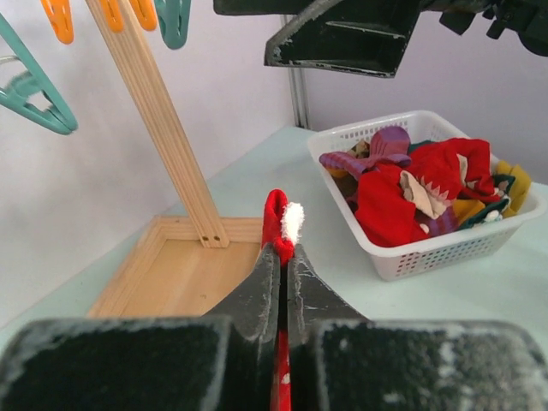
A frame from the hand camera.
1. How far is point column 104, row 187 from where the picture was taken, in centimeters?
66.1 cm
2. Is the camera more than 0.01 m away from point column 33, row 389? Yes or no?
yes
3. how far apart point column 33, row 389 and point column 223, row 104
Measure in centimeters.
81.9 cm
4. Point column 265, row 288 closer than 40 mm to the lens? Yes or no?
no
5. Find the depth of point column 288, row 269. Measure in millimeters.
115 mm
